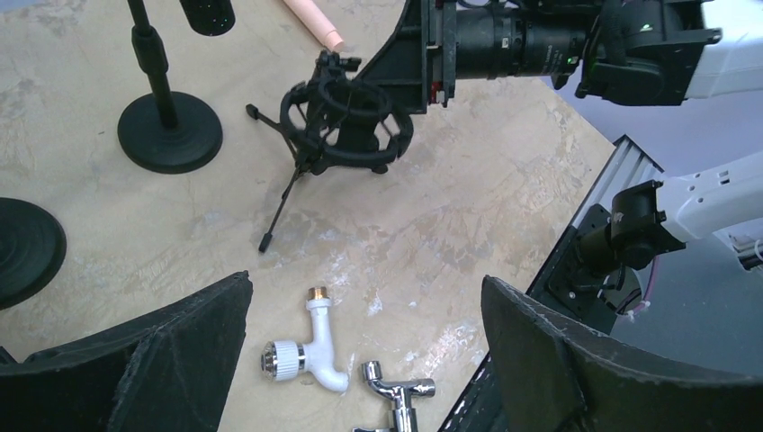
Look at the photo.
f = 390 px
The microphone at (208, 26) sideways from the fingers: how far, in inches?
5.6 inches left or so.
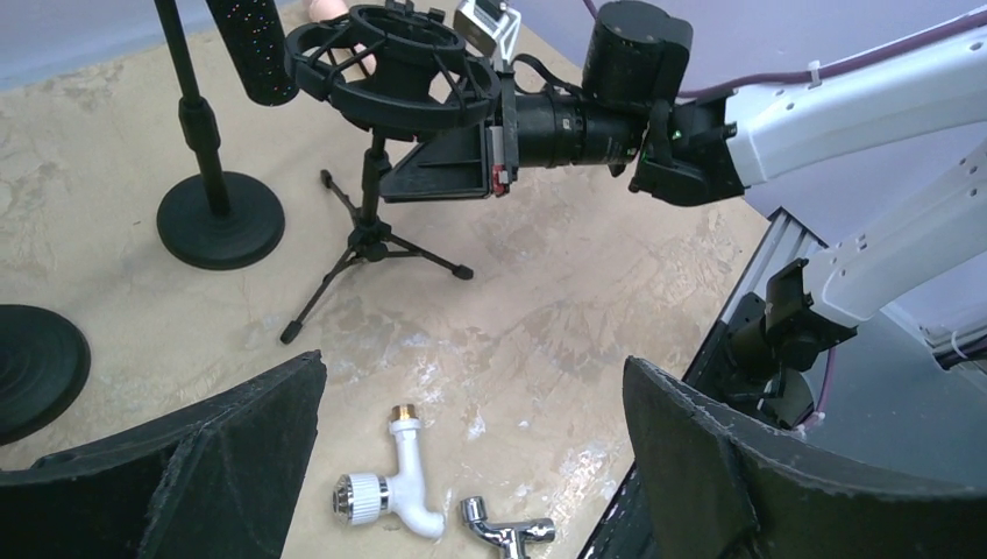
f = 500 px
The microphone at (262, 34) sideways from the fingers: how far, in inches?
5.7 inches left or so.
